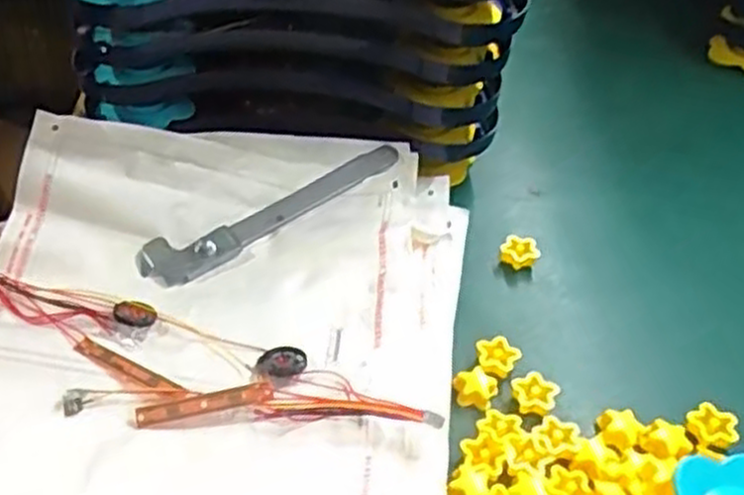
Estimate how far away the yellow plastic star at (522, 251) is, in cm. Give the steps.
Edges: (498, 254), (541, 254)
True size ≈ 3.2 cm
Size in pixels = 541 - 498 = 43 px
Focal length ≈ 780 px
Distance from the camera = focal length · true size / size in pixels = 780 · 3.2 / 43 = 58.0 cm
